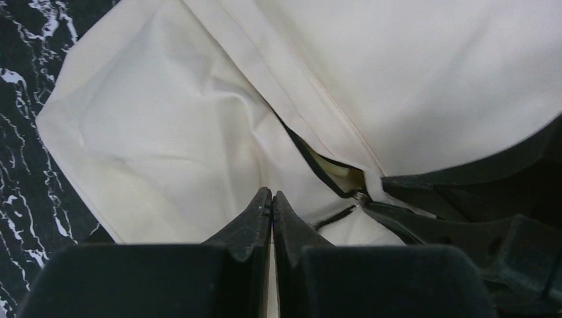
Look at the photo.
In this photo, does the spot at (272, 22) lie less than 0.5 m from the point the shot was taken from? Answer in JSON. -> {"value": true}
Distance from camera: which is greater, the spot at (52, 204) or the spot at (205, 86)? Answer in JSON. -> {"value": "spot at (52, 204)"}
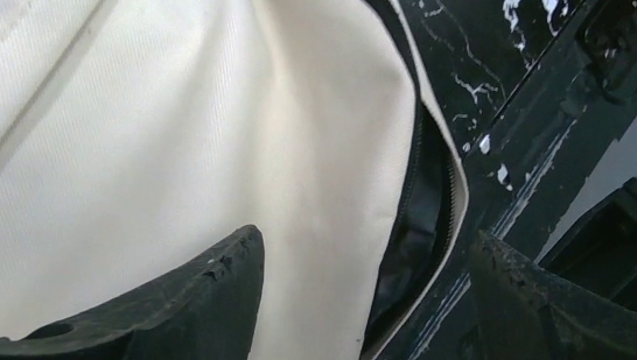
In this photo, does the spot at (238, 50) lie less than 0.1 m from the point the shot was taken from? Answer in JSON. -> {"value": false}
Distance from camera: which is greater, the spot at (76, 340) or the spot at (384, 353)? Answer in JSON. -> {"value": "spot at (384, 353)"}
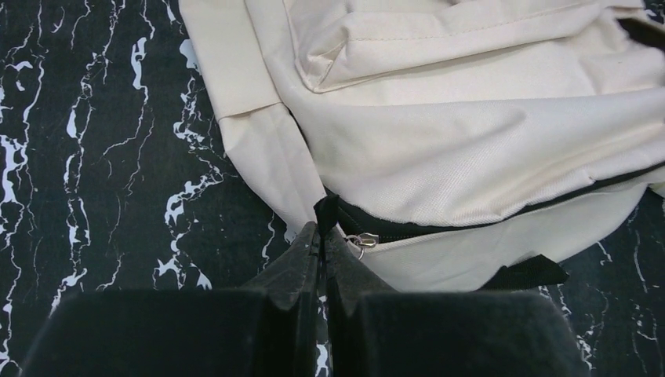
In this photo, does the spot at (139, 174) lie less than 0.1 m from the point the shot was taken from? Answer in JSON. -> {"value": false}
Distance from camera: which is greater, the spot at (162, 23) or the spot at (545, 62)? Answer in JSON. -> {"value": "spot at (162, 23)"}
